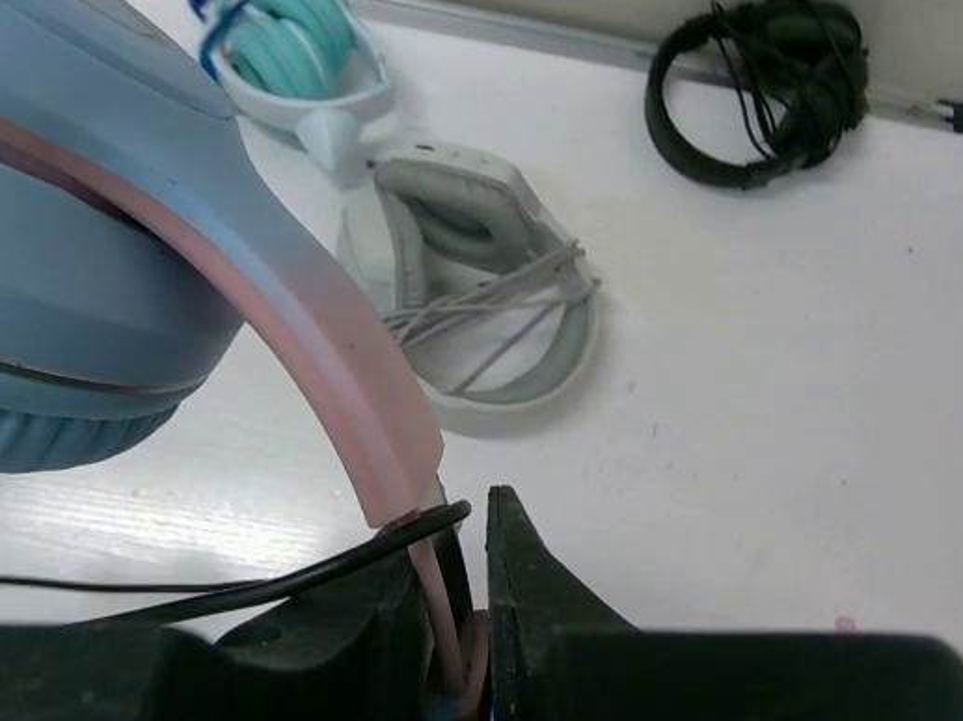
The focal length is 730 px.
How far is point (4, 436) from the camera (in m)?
0.086
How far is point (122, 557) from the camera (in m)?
0.502
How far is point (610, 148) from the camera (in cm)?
62.3
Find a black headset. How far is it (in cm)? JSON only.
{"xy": [798, 45], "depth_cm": 58.8}
